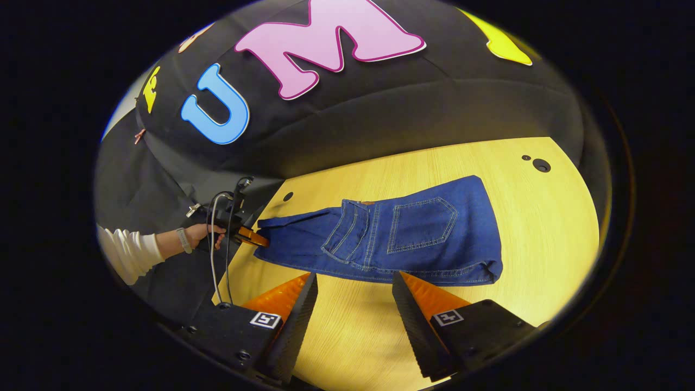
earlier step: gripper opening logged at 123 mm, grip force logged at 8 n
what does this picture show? it shows a fisheye view of blue denim clothing on a wooden table, with grippers around it and a black backdrop with colourful letters behind.
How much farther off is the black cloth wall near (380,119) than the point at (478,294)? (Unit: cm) 22.4cm
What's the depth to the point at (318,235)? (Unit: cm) 42.4cm
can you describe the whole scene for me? a folded pair of blue denim pants or shorts lies on a light wood table, with two orange and black gripper jaws in the foreground. on the left, a hand is holding another gripper with cables near the denim. behind the table is black fabric with big colourful letters on it.
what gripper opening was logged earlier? the gripper opening was logged at 123 mm.
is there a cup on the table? no, there's no cup on the table.
